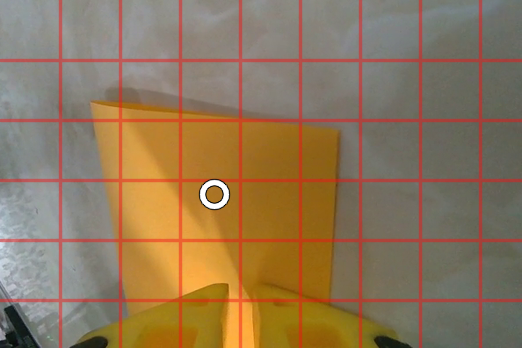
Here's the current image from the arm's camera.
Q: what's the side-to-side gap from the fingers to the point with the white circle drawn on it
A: Left: 8 mm
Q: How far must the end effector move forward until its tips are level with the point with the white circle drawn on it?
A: 12 mm
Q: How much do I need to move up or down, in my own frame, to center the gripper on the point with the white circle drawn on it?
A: Up: 27 mm
